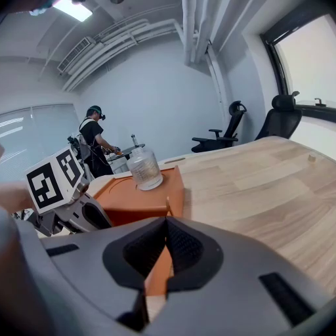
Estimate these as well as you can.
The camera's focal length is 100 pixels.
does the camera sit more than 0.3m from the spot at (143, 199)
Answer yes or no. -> no
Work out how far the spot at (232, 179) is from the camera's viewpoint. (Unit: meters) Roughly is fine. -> 0.27m
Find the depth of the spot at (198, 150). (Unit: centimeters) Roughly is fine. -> 145cm
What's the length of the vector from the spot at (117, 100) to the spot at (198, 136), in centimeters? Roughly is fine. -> 188cm
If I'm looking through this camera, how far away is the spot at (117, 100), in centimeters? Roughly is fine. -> 173cm
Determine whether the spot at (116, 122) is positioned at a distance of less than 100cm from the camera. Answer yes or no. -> no
